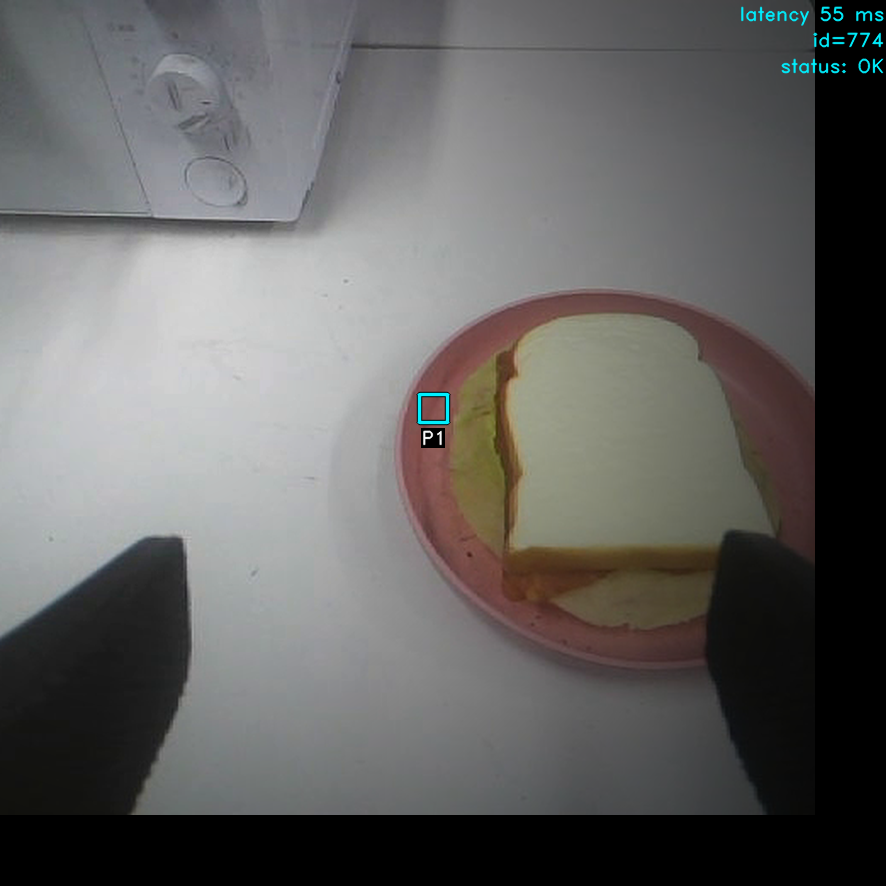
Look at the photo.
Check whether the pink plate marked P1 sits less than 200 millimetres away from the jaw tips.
nope
